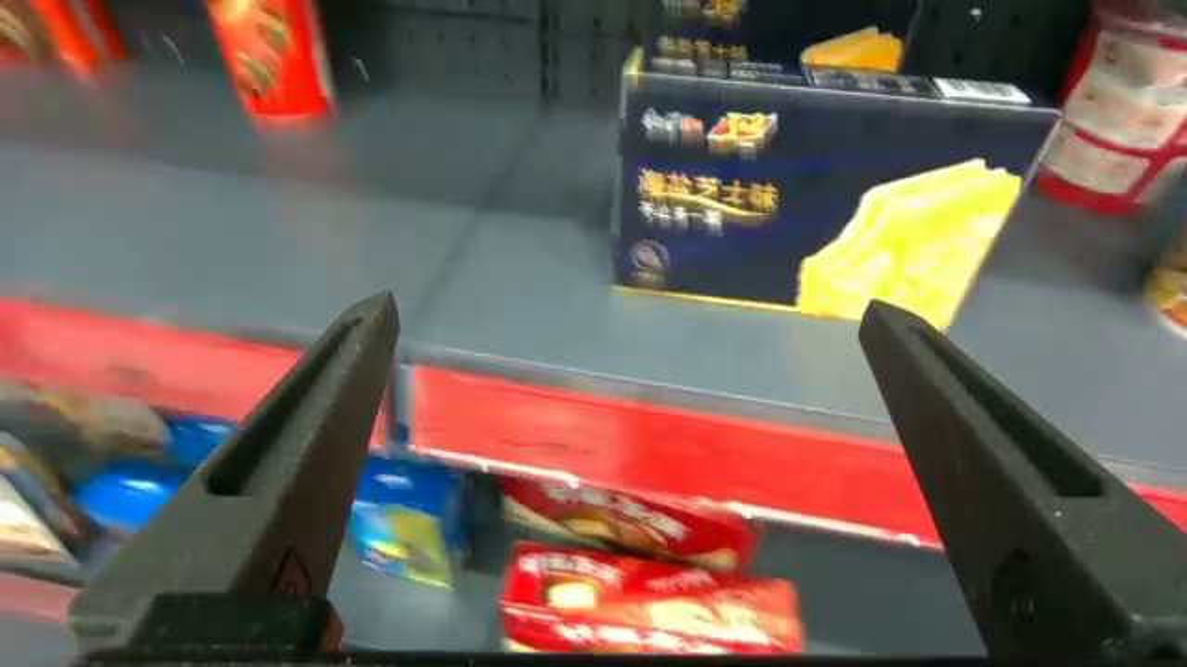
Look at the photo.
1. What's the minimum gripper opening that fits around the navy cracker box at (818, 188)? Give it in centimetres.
About 10.6 centimetres, judging by the image.
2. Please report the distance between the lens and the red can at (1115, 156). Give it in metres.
The depth is 0.355 metres.
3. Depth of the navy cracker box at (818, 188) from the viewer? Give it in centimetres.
It's about 24.5 centimetres away.
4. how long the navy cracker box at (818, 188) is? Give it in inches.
It's about 6.2 inches long.
